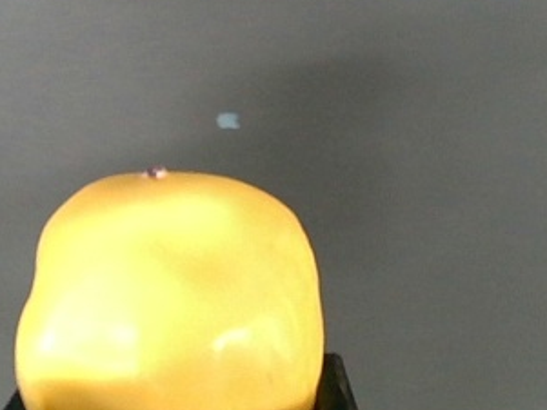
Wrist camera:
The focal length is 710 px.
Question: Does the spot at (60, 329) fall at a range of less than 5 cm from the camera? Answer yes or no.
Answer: No

